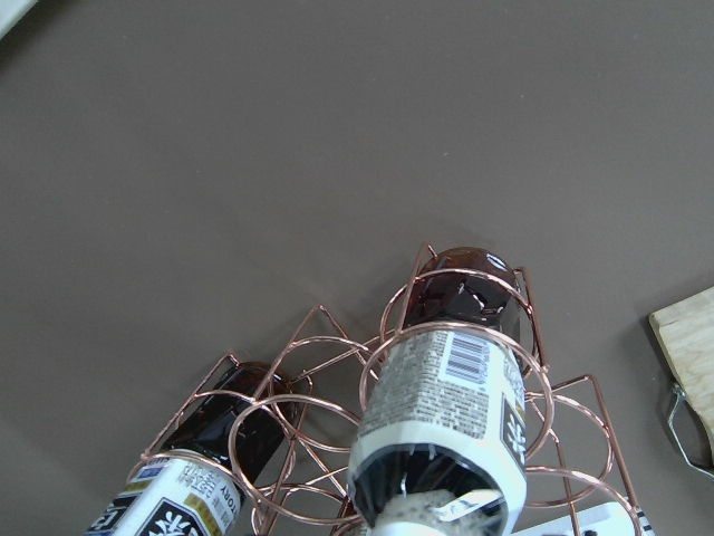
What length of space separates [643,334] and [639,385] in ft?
0.150

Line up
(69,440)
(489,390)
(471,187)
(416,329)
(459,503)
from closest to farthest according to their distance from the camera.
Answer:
(459,503)
(489,390)
(416,329)
(471,187)
(69,440)

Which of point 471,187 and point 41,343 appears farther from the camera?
point 41,343

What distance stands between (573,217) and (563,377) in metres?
0.127

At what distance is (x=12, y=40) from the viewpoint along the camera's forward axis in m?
0.295

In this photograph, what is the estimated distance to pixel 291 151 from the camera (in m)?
0.314

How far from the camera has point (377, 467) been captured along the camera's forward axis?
16.7 cm

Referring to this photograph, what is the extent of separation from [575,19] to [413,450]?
0.239 metres

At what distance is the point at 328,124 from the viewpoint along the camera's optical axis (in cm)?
30.6

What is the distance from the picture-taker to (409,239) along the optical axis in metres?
0.336

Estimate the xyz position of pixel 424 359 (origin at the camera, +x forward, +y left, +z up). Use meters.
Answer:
(0.199, -0.025, -0.036)

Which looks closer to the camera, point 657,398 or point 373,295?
point 373,295

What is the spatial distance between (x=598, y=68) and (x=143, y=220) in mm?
291

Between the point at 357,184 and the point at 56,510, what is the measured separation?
1.416 ft

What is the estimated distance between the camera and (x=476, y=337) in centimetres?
21.1

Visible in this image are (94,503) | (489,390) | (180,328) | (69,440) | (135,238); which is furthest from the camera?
(94,503)

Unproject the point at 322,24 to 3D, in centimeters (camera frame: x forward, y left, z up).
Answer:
(28.1, 1.9, 13.2)

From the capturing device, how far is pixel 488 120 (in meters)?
0.298

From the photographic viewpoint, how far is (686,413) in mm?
383

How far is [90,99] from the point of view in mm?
308

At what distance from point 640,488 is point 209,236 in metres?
0.396

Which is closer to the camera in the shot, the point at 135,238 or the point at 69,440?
the point at 135,238

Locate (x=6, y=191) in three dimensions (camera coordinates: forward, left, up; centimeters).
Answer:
(33.9, 23.2, 4.9)
